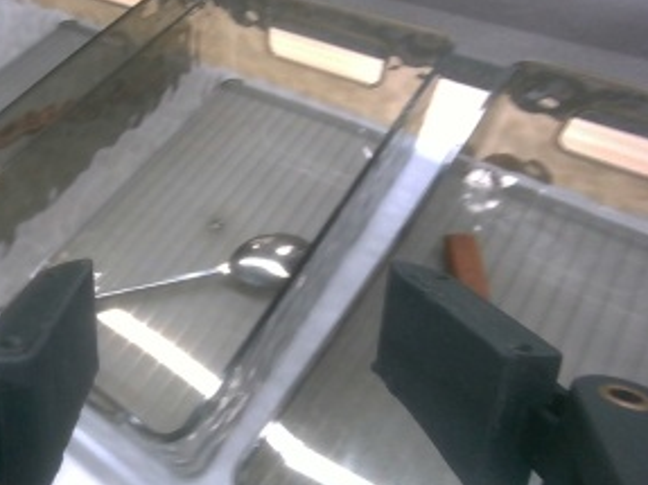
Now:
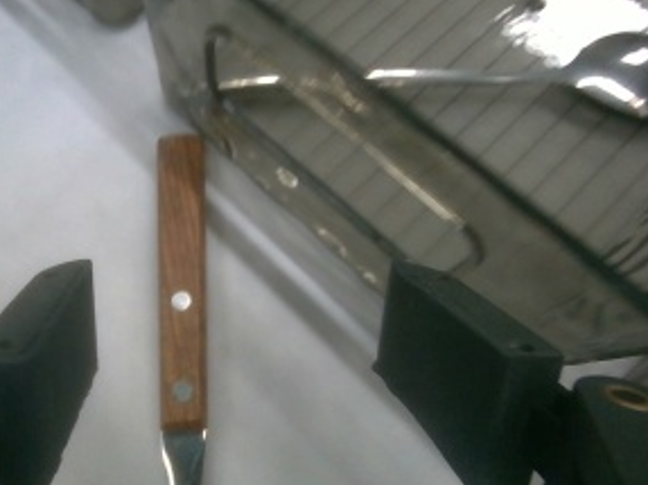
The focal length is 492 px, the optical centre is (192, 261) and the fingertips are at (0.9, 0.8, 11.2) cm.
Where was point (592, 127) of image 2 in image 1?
[253, 296]
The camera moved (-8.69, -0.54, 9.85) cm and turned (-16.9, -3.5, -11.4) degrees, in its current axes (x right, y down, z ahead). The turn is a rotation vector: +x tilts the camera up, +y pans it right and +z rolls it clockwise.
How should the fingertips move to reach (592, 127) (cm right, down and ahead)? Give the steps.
In image 1: (253, 296)
Lens distortion: small
With the camera's turn undone = (253, 296) rotated by (16.9, 3.5, 11.4) degrees = (292, 165)
Shift in x = 292 − 592 = -300 px
Pixels from centre = 292 − 192 = 100 px
Depth = (focal length × move right − pixels from centre × move ahead) / shift = (492 × (-8.69) − 100 × 9.85) / (-300) = (-4275.48 − 985) / (-300) = -5260.48 / (-300) = 17.5 cm
Right of the camera ≈ 14.4 cm
Down from the camera ≈ -4.8 cm
Offset = (right, down, depth) − fingertips = (14.4, -4.8, 17.5) − (0.9, 0.8, 11.2) = (13.5, -5.6, 6.3) cm
If I closed now, would that point be between the fingertips? no
